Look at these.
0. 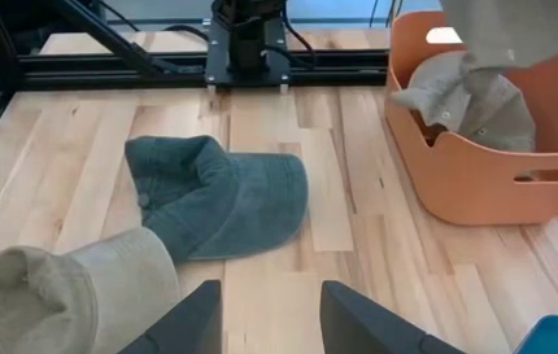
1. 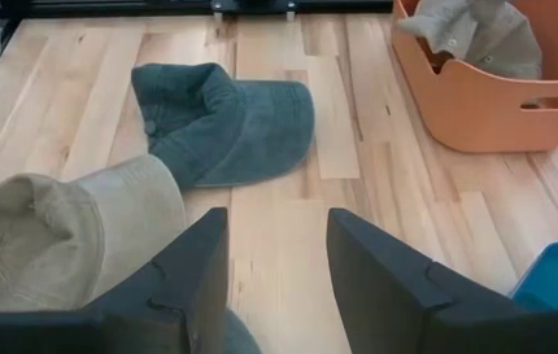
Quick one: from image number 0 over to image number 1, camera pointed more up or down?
Down

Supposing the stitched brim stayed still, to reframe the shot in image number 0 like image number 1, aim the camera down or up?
Down

